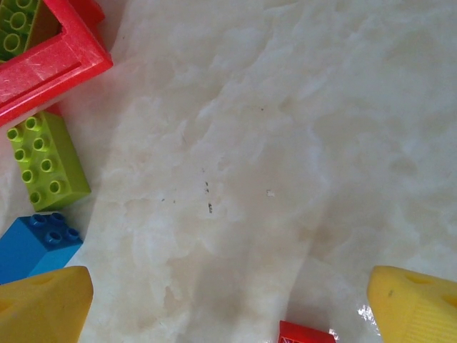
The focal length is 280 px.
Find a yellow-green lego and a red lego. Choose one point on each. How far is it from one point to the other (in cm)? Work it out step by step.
Yellow-green lego: pixel (54, 180), depth ≈ 18.2 cm
Red lego: pixel (72, 57), depth ≈ 17.0 cm
Gap in the image plane ≈ 7.8 cm
Depth gap = 18.2 − 17.0 = 1.2 cm
Straight-line distance = √(gap in the image plane² + depth gap²) = √(7.8² + 1.2²) = 7.9 cm
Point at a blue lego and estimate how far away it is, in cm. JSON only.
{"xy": [38, 244], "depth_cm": 17.1}
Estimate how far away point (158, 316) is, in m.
0.187
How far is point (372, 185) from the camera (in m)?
0.170
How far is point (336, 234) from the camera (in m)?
0.171
